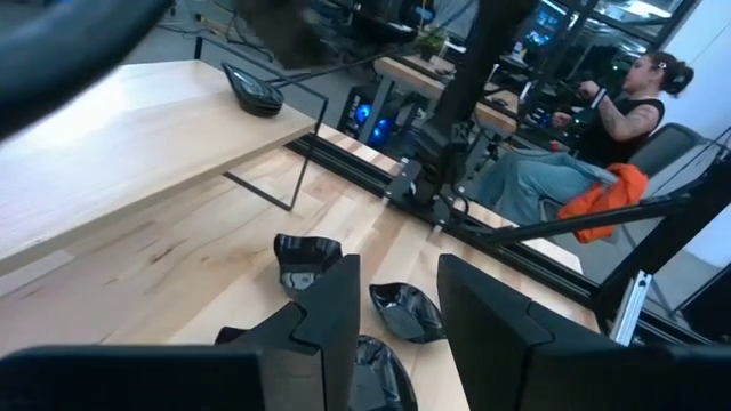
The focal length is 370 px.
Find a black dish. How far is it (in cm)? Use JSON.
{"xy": [409, 313], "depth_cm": 44.0}
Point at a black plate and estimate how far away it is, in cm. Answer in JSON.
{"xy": [382, 389], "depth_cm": 34.7}
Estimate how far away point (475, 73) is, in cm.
55.1
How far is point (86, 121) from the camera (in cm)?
30.4
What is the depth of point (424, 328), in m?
0.43
